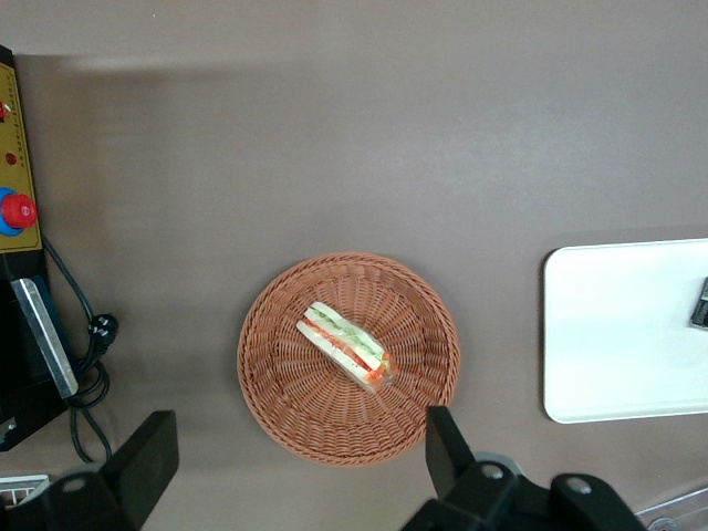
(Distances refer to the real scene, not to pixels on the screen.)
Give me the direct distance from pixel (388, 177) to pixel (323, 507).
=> Close to 50.2 cm.
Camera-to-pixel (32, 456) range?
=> Roughly 62.7 cm.
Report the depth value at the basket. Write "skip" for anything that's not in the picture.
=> I'd estimate 60.5 cm.
